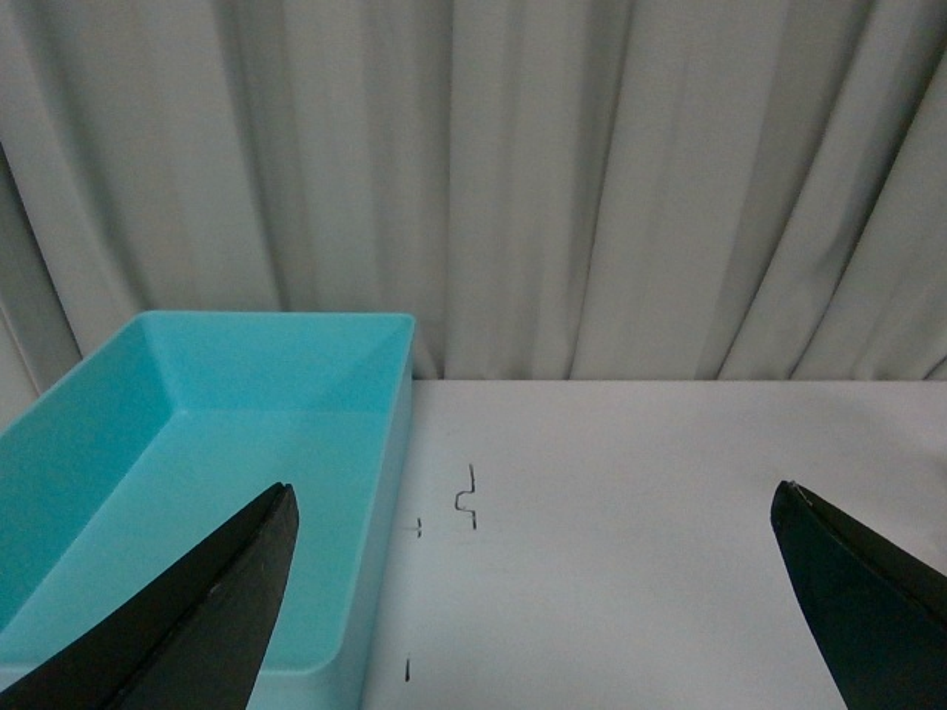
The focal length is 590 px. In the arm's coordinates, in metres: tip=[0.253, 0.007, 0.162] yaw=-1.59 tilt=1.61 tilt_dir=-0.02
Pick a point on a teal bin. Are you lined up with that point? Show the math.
Teal bin: at (193, 503)
Spot straight below the gripper: below the picture
Error right in the picture: about -0.218 m
Error up in the picture: about 0.269 m
Picture right, in the arm's axes = (cos(yaw), sin(yaw)) = (cos(-1.59), sin(-1.59)) = (-0.019, -1.000)
Picture up, in the arm's axes = (-sin(yaw), cos(yaw)) = (1.000, -0.019)
Move = error right * picture right + error up * picture up = -0.218 * (-0.019, -1.000) + 0.269 * (1.000, -0.019) = (0.273, 0.213) m
New position = tip + move = (0.253, 0.007) + (0.273, 0.213) = (0.526, 0.220) m
Length of the move = sqrt(0.273^2 + 0.213^2) = 0.346 m
Lined up (within 0.02 m)? 0.346 >= 0.02, so no
